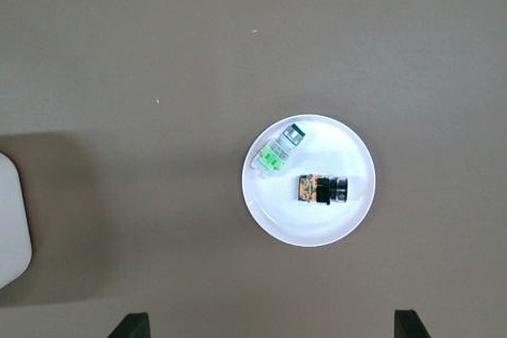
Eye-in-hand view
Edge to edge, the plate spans 185 millimetres.
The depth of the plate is 583 millimetres.
